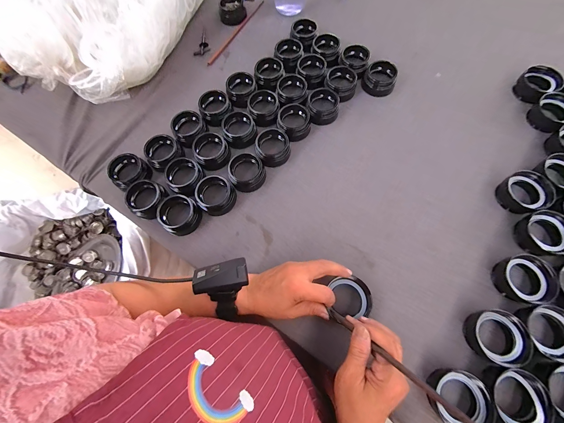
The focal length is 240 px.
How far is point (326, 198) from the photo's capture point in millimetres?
435

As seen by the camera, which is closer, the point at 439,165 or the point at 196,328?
the point at 196,328

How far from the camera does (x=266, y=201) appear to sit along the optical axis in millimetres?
433

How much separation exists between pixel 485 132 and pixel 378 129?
208 millimetres

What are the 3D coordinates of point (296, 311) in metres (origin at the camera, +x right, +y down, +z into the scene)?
(0.019, 0.139, 0.331)

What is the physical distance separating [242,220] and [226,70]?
37.4 cm

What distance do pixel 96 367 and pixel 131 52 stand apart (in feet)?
1.66

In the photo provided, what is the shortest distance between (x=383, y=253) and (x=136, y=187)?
43.4 cm

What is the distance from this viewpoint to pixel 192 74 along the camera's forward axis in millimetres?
543

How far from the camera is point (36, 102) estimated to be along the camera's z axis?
563mm

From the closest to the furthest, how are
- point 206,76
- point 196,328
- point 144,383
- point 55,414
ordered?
point 55,414
point 144,383
point 196,328
point 206,76

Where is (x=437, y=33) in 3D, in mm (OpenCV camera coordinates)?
(363, -415, 559)

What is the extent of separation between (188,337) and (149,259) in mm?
663

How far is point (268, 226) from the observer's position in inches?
16.48

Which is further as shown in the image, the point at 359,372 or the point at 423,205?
the point at 423,205

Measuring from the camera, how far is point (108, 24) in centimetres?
41.9

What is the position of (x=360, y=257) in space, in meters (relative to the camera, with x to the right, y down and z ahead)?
(0.128, 0.075, 0.394)

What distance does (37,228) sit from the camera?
75.9 cm

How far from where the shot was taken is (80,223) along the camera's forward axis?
2.837 feet

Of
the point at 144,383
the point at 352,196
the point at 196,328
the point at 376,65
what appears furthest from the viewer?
the point at 376,65

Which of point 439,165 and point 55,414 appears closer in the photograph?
point 55,414

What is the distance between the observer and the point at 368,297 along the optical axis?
34.3cm

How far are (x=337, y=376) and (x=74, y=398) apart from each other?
0.24m
